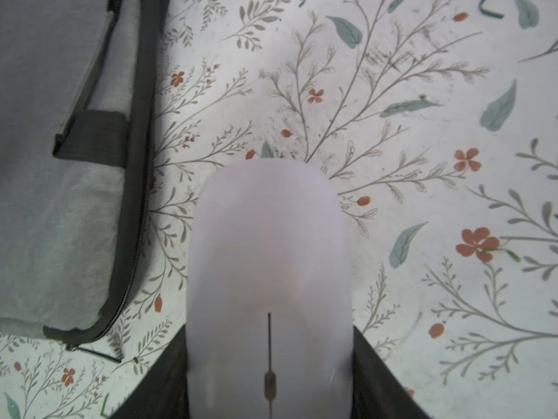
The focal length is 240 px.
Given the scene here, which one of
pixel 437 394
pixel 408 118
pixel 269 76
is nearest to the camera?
pixel 437 394

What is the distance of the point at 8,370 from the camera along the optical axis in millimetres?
206

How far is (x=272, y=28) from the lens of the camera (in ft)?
0.630

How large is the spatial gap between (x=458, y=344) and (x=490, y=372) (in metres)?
0.017

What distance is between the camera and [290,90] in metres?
0.180

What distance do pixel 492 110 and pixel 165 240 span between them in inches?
9.32

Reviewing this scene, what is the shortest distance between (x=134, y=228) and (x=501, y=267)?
0.753ft

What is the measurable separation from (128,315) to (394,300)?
0.196m

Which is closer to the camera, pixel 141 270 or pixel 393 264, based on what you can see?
pixel 393 264

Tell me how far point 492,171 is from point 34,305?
1.031 feet

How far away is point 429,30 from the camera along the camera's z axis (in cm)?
16.1

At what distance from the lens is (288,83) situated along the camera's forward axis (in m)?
0.181

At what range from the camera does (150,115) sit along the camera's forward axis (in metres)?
0.192

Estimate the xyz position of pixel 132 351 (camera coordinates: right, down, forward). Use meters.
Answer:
(-0.114, 0.103, 0.180)

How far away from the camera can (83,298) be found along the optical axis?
15.4 centimetres

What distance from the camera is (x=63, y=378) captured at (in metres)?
0.191

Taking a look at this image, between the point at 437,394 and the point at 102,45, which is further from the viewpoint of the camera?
the point at 102,45

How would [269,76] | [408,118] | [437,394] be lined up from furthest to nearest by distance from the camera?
[269,76] → [408,118] → [437,394]

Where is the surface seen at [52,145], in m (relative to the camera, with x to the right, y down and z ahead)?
(-0.182, -0.048, 0.181)

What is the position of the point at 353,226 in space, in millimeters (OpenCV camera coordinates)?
(48, 10, 155)

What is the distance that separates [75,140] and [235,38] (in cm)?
15.0

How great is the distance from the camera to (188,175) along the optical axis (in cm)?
19.1

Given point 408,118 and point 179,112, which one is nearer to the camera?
point 408,118
